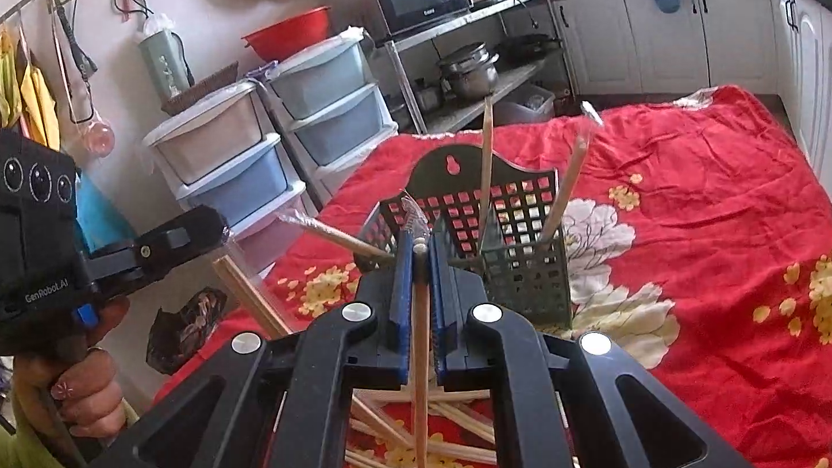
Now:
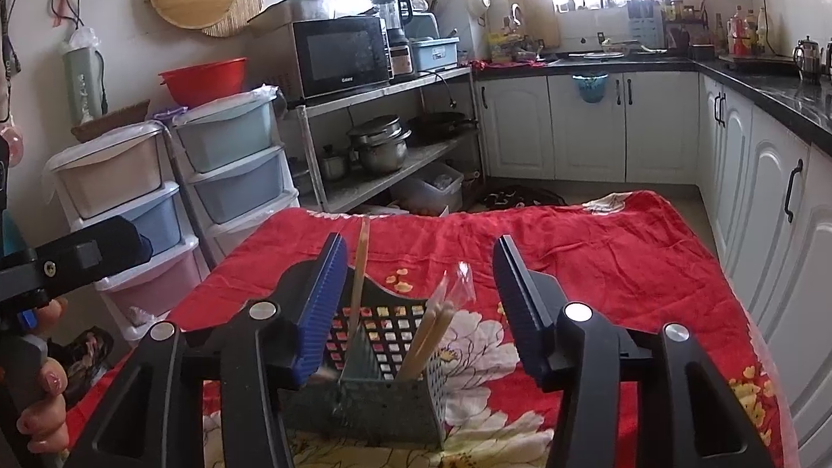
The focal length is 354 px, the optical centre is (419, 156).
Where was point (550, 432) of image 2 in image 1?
[668, 302]
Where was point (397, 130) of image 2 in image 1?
[485, 55]
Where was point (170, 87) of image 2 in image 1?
[256, 47]
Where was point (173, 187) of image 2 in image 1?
[275, 137]
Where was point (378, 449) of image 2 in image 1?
hidden
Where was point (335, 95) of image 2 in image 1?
[420, 27]
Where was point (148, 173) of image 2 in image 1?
[248, 129]
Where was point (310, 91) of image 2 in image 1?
[395, 27]
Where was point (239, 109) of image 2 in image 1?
[330, 53]
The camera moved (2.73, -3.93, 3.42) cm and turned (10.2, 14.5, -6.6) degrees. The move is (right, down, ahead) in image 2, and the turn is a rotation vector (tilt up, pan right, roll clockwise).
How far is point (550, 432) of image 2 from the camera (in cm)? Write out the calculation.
Same point in image 1: (668, 302)
Lens distortion: too large to triangulate
Depth by eye ≈ 20.7 cm
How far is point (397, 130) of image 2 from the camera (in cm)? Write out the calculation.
Same point in image 1: (485, 55)
Lens distortion: small
Without the rotation = (485, 55) rotated by (-10.2, -14.5, 6.6) degrees = (401, 125)
Shift in y = 125 - 130 = -5 px, too small to triangulate
Depth by eye ≈ 145.1 cm
